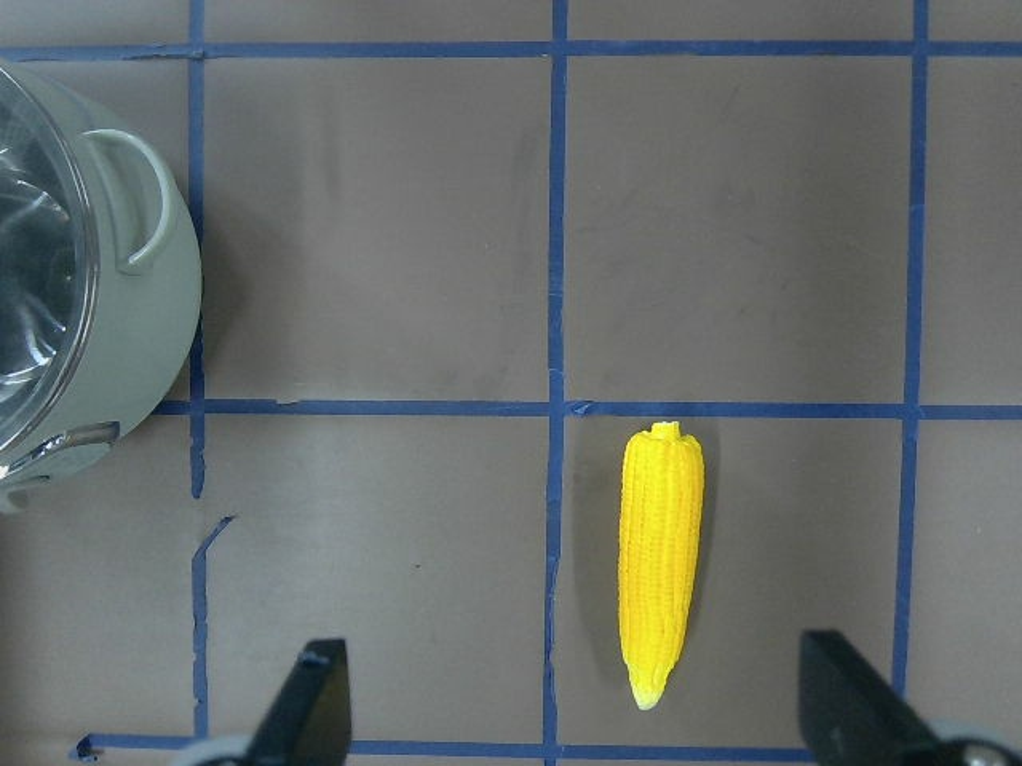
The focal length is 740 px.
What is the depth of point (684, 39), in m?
0.484
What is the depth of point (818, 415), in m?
0.496
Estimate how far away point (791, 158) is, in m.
0.487
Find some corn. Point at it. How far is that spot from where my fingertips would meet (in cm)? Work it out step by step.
Where the fingertips would meet: pixel (569, 652), depth ≈ 16.0 cm
Corn: pixel (661, 474), depth ≈ 45.6 cm
Ahead = object depth − fingertip depth = 45.6 − 16.0 = 29.6 cm
Right of the fingertips ≈ 7.9 cm
Down from the fingertips ≈ -0.3 cm
Total distance = √(ahead² + right² + down²) = √(29.6² + 7.9² + (-0.3)²) = 30.6 cm
